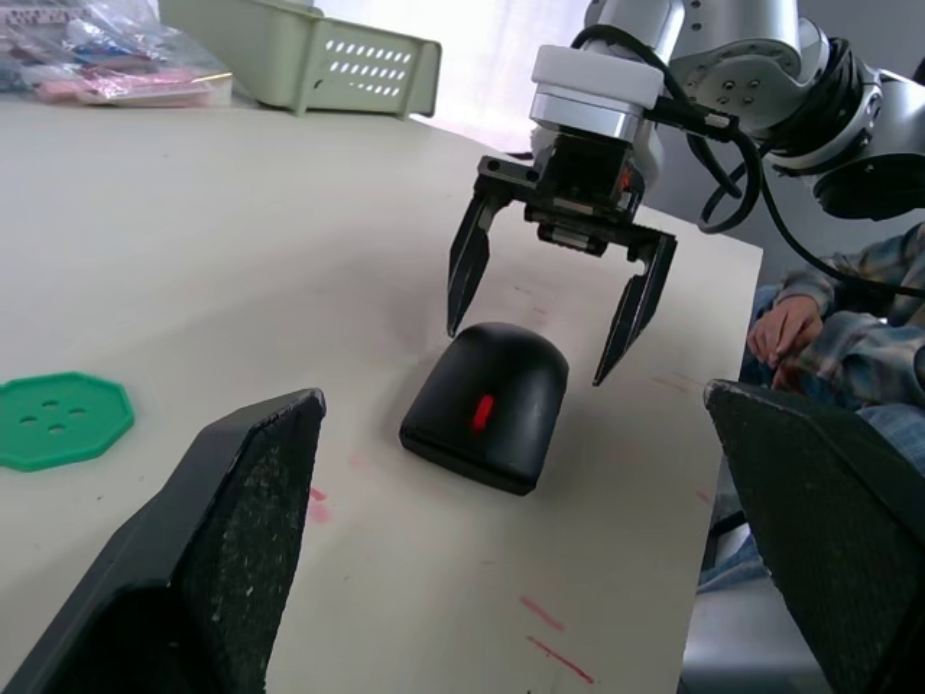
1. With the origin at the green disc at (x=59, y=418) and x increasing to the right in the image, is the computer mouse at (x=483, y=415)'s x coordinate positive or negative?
positive
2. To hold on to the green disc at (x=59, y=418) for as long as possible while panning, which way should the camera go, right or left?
left
